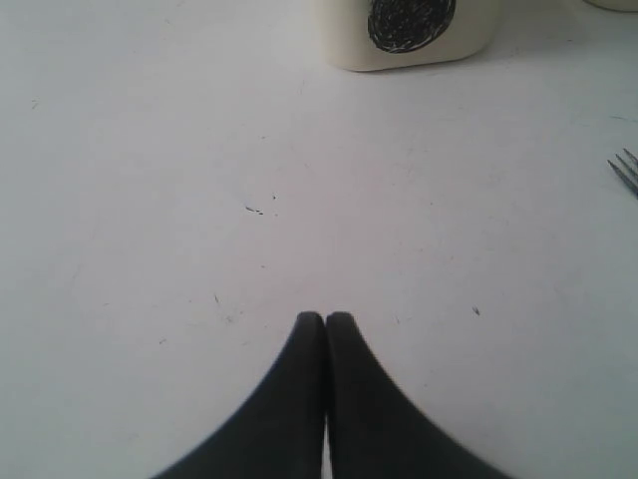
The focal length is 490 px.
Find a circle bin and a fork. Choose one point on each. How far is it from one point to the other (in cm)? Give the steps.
Circle bin: pixel (409, 34), depth: about 33.9 cm
Fork: pixel (627, 168), depth: about 31.6 cm
Gap across the image: about 16.4 cm
Depth gap = 33.9 - 31.6 = 2.3 cm
Total distance = sqrt(gap across the image^2 + depth gap^2) = sqrt(16.4^2 + 2.3^2) = 16.6 cm
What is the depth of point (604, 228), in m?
0.290
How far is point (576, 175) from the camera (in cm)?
31.5
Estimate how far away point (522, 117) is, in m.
0.349
